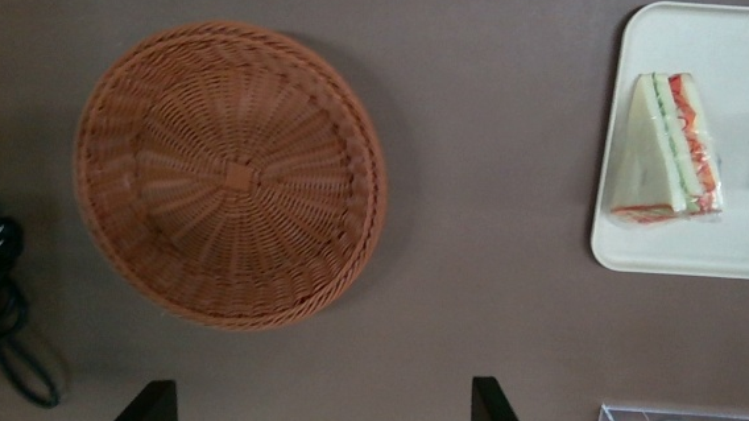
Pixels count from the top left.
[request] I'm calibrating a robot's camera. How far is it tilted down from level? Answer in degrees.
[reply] 73
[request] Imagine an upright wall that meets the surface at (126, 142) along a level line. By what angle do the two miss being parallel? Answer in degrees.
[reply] 43
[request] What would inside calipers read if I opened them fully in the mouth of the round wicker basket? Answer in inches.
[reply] 11
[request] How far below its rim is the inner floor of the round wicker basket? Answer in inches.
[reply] 2
